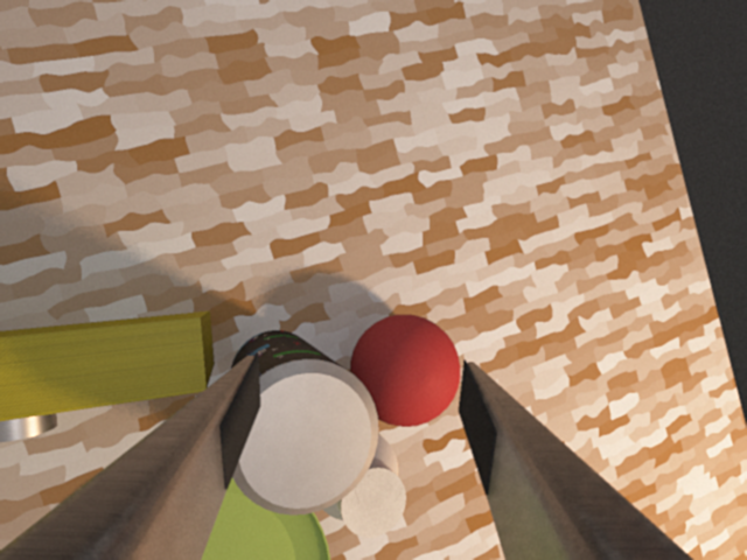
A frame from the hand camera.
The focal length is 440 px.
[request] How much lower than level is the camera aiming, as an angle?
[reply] 73 deg
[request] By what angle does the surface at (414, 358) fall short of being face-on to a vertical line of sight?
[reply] 23 deg
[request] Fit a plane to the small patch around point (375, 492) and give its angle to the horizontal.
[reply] 0 deg
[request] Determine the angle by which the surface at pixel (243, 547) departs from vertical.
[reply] 90 deg
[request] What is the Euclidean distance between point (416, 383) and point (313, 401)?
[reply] 9.6 cm
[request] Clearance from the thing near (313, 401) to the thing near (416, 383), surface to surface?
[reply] 1.5 cm
